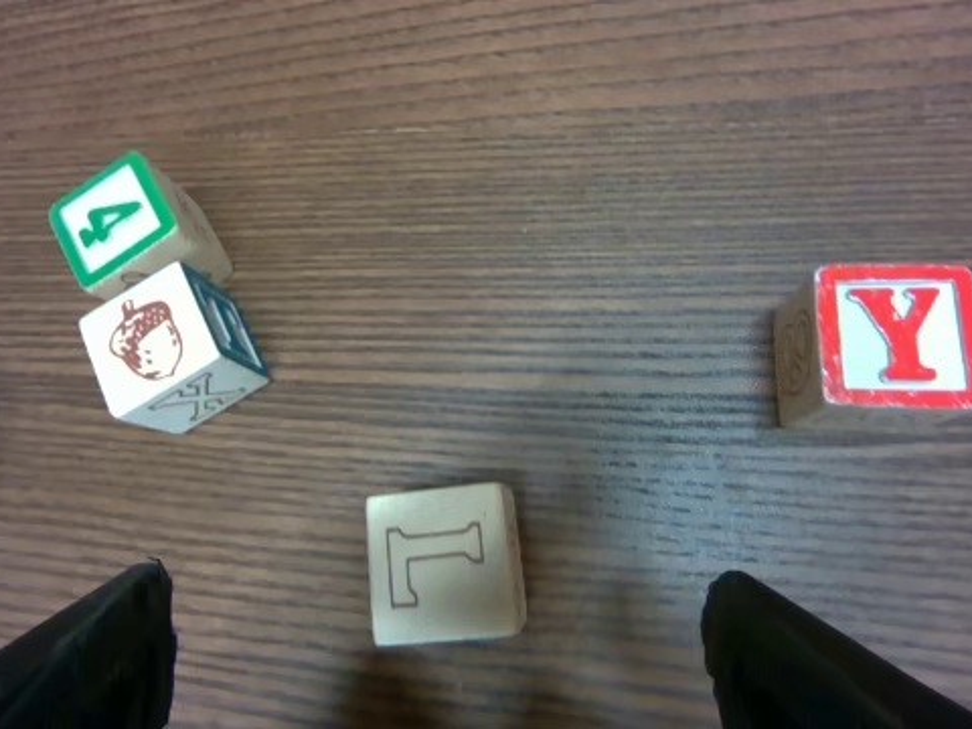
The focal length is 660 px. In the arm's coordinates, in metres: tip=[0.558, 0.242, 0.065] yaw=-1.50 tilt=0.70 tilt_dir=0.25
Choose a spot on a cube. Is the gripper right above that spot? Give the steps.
Cube: pixel (446, 574)
Going straight down, the gripper lands at: (484, 582)
Offset right in the picture ≈ -0.008 m
Offset up in the picture ≈ 0.002 m
Picture right, in the arm's axes = (cos(yaw), sin(yaw)) = (cos(-1.50), sin(-1.50)) = (0.071, -0.997)
Picture up, in the arm's axes = (-sin(yaw), cos(yaw)) = (0.997, 0.071)
Move = offset right × picture right + offset up × picture up = -0.008 × (0.071, -0.997) + 0.002 × (0.997, 0.071) = (0.001, 0.008) m
Target = tip + move = (0.558, 0.242) + (0.001, 0.008) = (0.559, 0.250) m
Distance to move = √(0.001² + 0.008²) = 0.008 m
Lined up (within 0.02 m)? 0.008 < 0.02, so yes
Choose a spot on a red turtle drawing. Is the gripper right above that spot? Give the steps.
Red turtle drawing: pixel (144, 341)
Going straight down, the gripper lands at: (484, 582)
Offset right in the picture ≈ -0.083 m
Offset up in the picture ≈ 0.055 m
Picture right, in the arm's axes = (cos(yaw), sin(yaw)) = (cos(-1.50), sin(-1.50)) = (0.071, -0.997)
Picture up, in the arm's axes = (-sin(yaw), cos(yaw)) = (0.997, 0.071)
Move = offset right × picture right + offset up × picture up = -0.083 × (0.071, -0.997) + 0.055 × (0.997, 0.071) = (0.049, 0.087) m
Target = tip + move = (0.558, 0.242) + (0.049, 0.087) = (0.607, 0.329) m
Distance to move = √(0.049² + 0.087²) = 0.100 m
Lined up (within 0.02 m)? 0.100 ≥ 0.02, so no
